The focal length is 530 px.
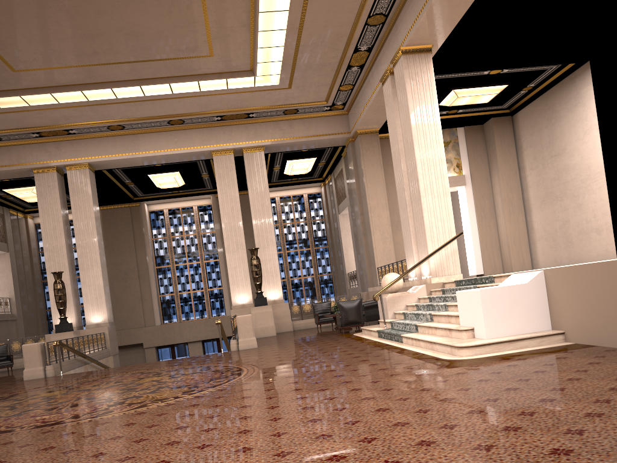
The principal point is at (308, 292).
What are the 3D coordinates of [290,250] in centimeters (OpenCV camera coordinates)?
(-88, -202, 2550)

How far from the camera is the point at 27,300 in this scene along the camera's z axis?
74.7 feet

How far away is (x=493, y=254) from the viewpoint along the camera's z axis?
1891 cm

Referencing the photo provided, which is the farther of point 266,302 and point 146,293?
point 146,293

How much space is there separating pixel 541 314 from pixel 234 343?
740 centimetres

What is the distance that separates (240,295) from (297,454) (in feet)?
48.1

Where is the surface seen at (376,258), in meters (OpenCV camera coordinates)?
(2.26, -1.12, 17.71)

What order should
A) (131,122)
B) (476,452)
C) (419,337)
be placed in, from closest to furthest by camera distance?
(476,452) → (419,337) → (131,122)

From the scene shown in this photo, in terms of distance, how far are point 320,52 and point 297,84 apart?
77.5 inches

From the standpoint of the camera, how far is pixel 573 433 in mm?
3109

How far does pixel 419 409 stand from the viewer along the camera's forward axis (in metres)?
4.22

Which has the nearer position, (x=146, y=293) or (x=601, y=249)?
(x=601, y=249)

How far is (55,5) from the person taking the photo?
416 inches

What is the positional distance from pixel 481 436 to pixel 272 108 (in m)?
15.6

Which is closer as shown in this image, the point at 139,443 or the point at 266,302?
the point at 139,443

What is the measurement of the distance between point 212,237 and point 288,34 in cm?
1357

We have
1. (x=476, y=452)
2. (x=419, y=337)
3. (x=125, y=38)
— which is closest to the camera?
(x=476, y=452)

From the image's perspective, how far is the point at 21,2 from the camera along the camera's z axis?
33.9 ft

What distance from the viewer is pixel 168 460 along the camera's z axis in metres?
3.70

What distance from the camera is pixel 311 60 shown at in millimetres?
14233

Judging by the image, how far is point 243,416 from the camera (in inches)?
191

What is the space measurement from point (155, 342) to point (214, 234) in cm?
570

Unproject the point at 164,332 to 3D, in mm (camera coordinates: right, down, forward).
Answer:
(-6467, 1792, 23791)
